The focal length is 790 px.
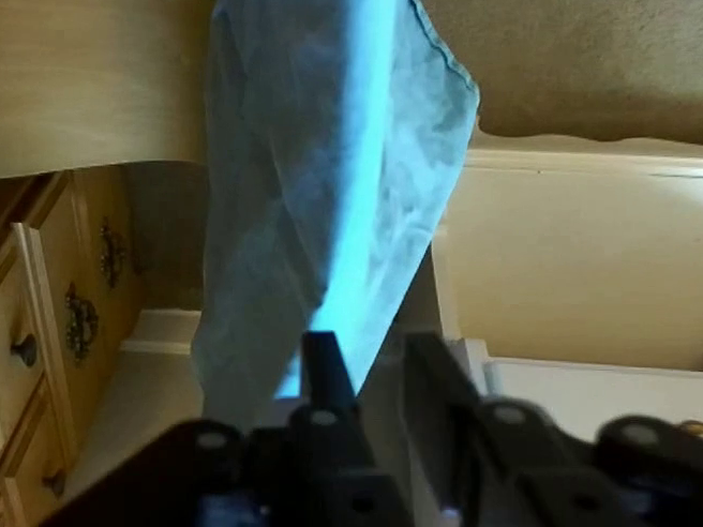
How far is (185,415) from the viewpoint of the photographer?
42.67 inches

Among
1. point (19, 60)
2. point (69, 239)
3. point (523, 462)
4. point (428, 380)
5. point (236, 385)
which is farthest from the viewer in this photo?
point (69, 239)

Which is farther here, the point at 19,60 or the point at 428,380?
the point at 19,60

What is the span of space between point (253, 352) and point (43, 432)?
1.728ft

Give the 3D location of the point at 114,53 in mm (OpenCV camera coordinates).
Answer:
(-192, -171, 620)

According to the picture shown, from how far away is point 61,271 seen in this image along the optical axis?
84.0 centimetres

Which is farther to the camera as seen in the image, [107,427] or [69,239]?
[107,427]

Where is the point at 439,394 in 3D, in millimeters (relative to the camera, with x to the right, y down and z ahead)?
(16, 24, 147)

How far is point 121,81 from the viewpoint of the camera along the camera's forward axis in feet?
2.08

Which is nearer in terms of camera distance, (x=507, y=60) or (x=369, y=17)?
(x=369, y=17)

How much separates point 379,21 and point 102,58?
45.5 centimetres

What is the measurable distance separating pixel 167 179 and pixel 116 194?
0.10m

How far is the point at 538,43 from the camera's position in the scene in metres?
1.02

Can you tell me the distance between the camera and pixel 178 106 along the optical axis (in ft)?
2.12

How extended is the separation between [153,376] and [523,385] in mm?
661

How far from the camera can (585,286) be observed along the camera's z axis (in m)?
1.09

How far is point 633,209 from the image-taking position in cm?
103.5

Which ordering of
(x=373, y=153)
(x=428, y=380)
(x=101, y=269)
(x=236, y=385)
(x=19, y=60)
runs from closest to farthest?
(x=428, y=380)
(x=373, y=153)
(x=236, y=385)
(x=19, y=60)
(x=101, y=269)

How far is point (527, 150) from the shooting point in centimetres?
100.0

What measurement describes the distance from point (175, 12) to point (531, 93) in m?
0.58

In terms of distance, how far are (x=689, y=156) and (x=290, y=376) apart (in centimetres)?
80.8

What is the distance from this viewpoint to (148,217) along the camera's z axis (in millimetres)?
1180

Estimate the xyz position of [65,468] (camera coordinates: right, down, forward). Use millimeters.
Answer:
(-338, 244, 889)
